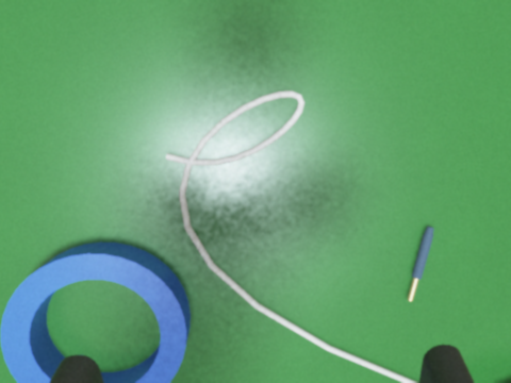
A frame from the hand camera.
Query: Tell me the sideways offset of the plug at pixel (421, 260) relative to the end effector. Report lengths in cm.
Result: 10.0 cm to the right, approximately.
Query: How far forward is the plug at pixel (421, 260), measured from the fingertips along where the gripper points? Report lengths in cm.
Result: It's 16.8 cm.
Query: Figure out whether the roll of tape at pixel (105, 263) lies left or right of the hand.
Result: Hmm, left.
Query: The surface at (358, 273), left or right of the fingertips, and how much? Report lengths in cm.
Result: Something like 5.6 cm to the right.
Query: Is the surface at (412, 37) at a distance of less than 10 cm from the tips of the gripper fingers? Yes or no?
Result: no
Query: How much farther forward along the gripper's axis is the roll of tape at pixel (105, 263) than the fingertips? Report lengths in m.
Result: 0.134 m forward.
